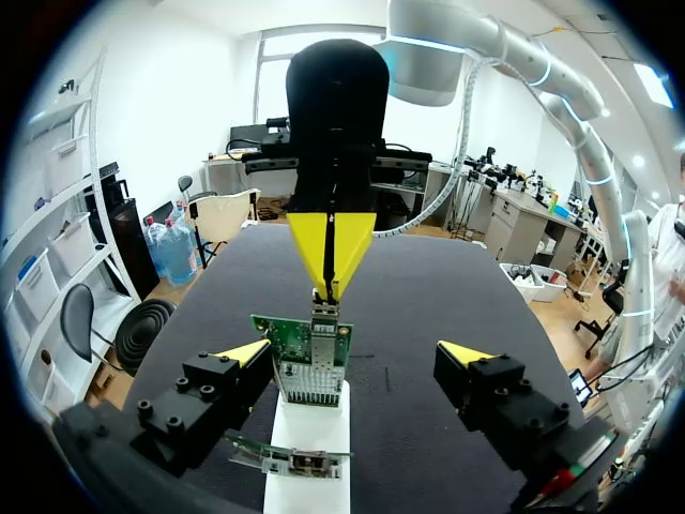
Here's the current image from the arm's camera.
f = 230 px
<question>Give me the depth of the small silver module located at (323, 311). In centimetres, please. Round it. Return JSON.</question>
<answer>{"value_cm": 12}</answer>
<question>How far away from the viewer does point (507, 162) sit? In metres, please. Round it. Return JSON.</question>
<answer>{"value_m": 2.32}</answer>
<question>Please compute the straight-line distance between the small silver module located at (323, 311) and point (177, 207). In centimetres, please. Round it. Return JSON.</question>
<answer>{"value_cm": 221}</answer>
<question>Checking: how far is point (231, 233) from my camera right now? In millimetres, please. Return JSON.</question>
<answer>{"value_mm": 1282}</answer>
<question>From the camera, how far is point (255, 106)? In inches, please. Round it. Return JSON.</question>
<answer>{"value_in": 92}</answer>
